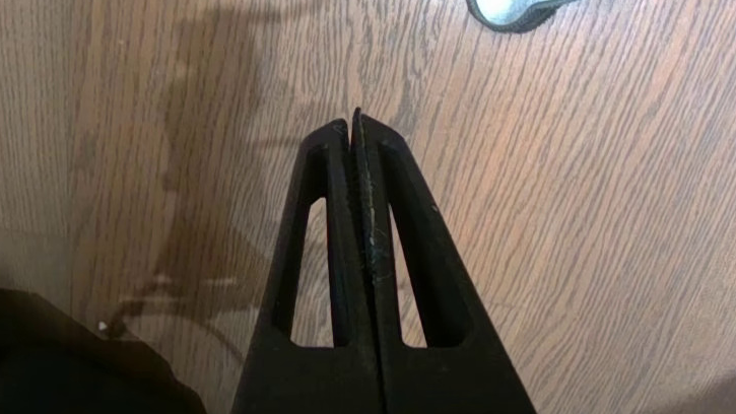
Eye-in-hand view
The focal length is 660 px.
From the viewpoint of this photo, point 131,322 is 0.539 m away.
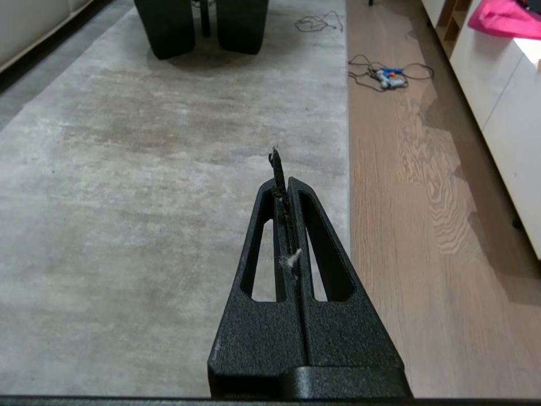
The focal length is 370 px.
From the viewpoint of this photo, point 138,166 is 1.321 m away.
